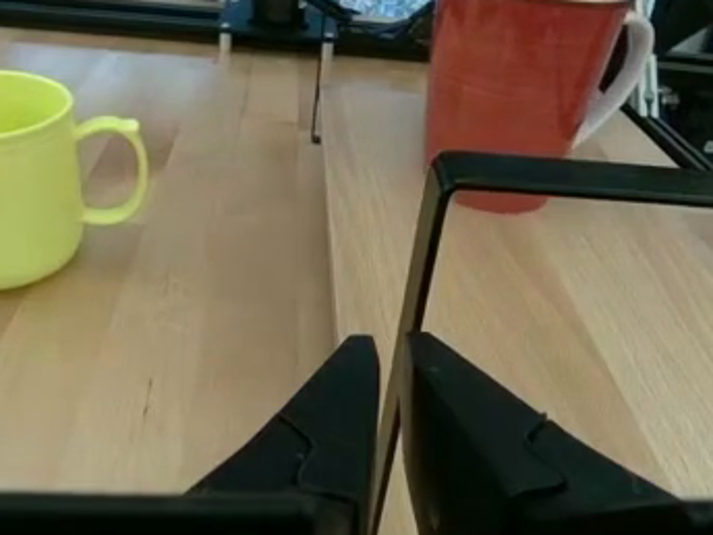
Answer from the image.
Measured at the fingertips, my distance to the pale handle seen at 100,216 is 32.1 cm.
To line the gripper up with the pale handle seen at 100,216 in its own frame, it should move 14.6 cm to the left and 6.3 cm down.
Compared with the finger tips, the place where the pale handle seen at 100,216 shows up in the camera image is higher.
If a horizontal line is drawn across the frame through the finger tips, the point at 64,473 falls below it.
